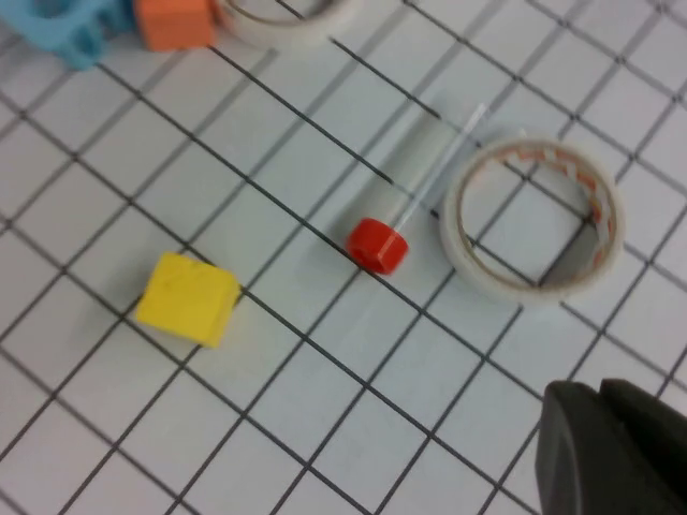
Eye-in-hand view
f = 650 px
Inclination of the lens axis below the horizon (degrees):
73
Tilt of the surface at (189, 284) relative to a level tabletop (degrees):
1
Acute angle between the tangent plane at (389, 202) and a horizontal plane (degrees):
1
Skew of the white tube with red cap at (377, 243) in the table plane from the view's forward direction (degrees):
25
